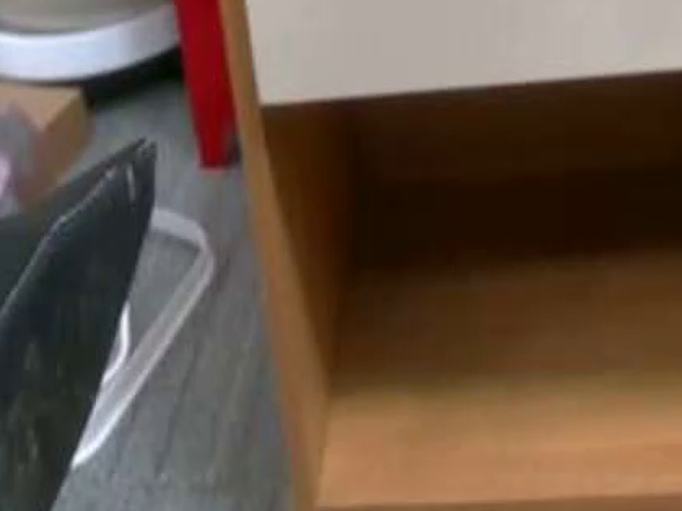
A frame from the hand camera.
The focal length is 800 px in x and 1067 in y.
[request] In this picture, how far from the camera is the spot at [607, 246]?
a: 623 mm b: 1238 mm c: 158 mm d: 314 mm
[reply] a: 623 mm
[request] the spot at [635, 406] or the spot at [362, 4] nearer to camera
a: the spot at [635, 406] b: the spot at [362, 4]
[reply] b: the spot at [362, 4]
[request] Depth reading at the spot at [34, 438]?
a: 51 mm b: 97 mm c: 27 mm d: 184 mm
[reply] b: 97 mm
[request] Could you estimate how far the spot at [52, 57] is from the camera?
a: 461 mm b: 214 mm c: 2150 mm d: 996 mm
[reply] d: 996 mm
[request] Find the depth of the spot at [20, 497].
a: 94 mm b: 399 mm c: 194 mm d: 46 mm
[reply] a: 94 mm
[request] I want to know how far the spot at [67, 274] is from the camera.
a: 147 mm b: 102 mm
[reply] b: 102 mm
[request] Distance from the spot at [52, 57] to the spot at [20, 497]?
a: 976 mm b: 1677 mm c: 568 mm d: 2880 mm
[reply] a: 976 mm
